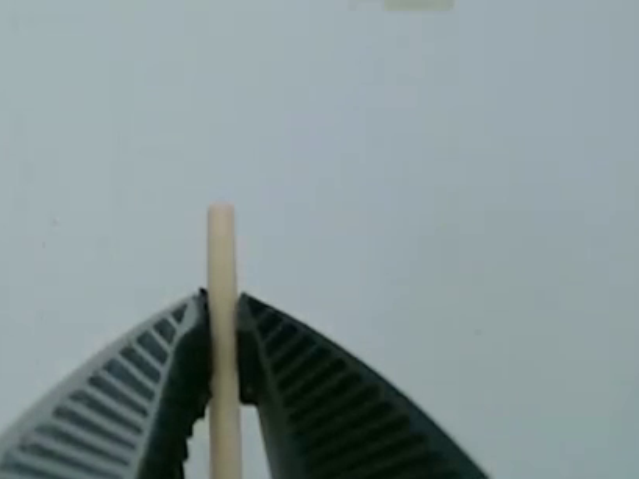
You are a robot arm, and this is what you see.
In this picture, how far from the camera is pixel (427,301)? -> 426 millimeters
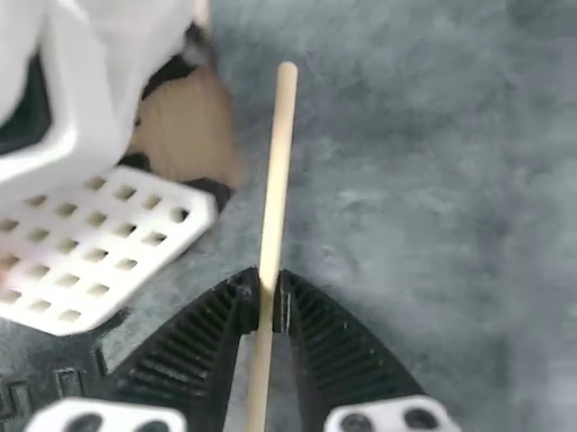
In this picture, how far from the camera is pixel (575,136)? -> 138 millimeters
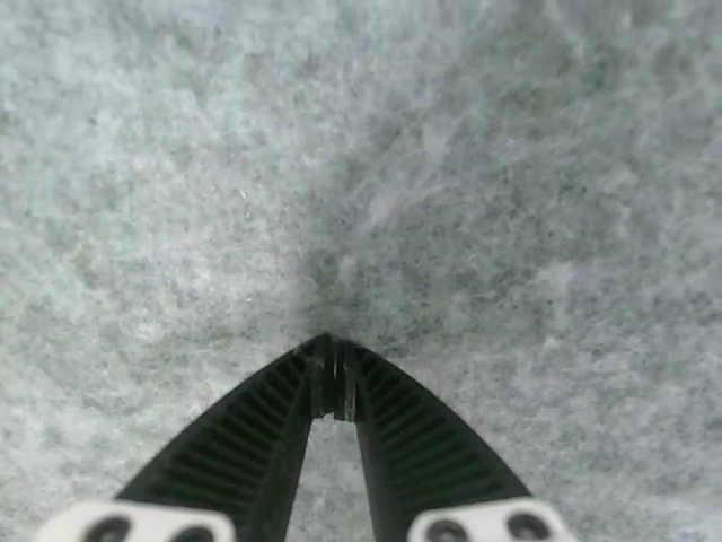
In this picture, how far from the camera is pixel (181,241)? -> 114 millimeters
